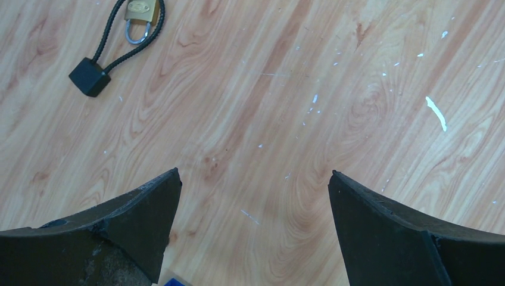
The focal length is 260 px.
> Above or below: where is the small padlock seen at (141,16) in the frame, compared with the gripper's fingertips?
above
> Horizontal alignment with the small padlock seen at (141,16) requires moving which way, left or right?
left
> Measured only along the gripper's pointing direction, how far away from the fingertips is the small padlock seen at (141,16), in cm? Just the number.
21.0
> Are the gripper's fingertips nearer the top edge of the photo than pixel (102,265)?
yes
